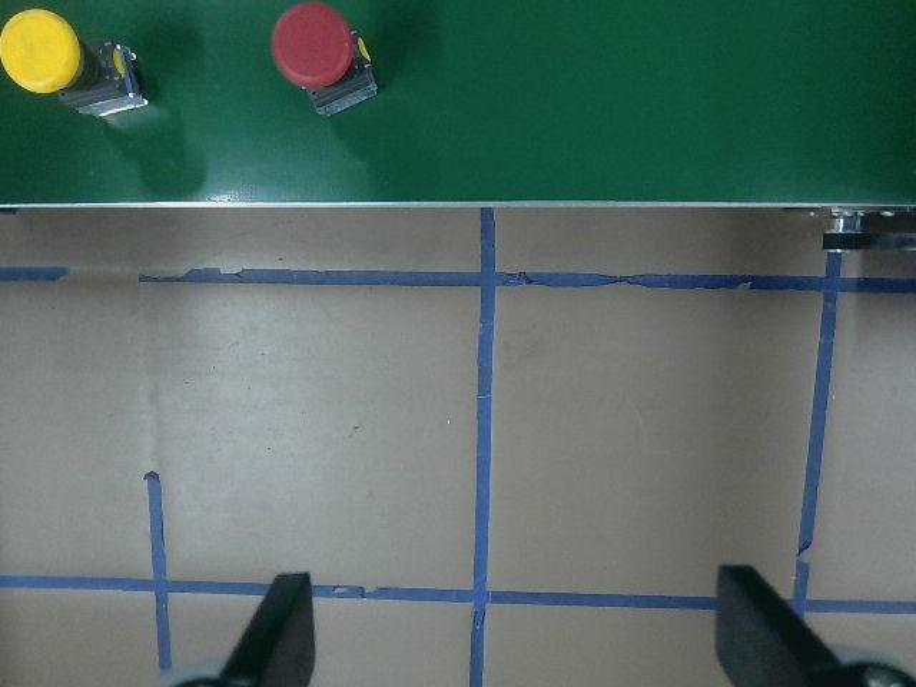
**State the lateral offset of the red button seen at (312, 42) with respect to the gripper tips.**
left: 8.5cm

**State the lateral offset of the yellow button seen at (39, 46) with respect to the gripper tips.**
left: 22.1cm

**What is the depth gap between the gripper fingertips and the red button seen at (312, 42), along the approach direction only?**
about 18.8cm

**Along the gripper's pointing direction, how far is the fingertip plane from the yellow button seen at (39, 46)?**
about 18.7cm

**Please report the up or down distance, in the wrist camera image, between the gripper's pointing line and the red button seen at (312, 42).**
up: 18.6cm

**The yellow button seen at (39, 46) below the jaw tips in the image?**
no

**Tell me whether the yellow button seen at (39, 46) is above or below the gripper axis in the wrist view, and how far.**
up: 18.5cm

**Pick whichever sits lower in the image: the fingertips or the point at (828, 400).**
the fingertips

